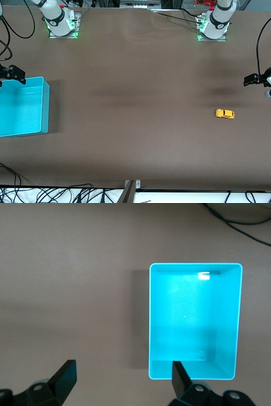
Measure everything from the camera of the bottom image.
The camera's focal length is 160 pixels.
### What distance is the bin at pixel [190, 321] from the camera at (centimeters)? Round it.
Maybe 54 centimeters.

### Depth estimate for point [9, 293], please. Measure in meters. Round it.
Approximately 0.54 meters.

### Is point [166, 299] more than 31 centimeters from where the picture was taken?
Yes

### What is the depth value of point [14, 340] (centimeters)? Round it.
Maybe 56 centimeters.

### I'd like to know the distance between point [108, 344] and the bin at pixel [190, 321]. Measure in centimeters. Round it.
About 28 centimeters apart.

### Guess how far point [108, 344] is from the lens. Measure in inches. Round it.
Roughly 22 inches from the viewpoint.

